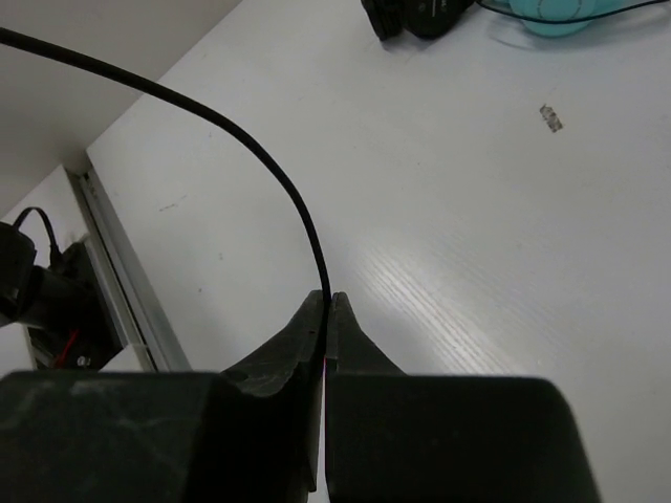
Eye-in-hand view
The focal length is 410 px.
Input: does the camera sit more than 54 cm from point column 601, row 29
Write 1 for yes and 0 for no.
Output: 0
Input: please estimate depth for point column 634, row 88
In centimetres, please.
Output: 32.9 cm.
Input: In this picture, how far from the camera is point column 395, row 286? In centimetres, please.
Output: 33.6 cm.
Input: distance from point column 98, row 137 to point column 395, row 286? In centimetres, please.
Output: 57.2 cm.
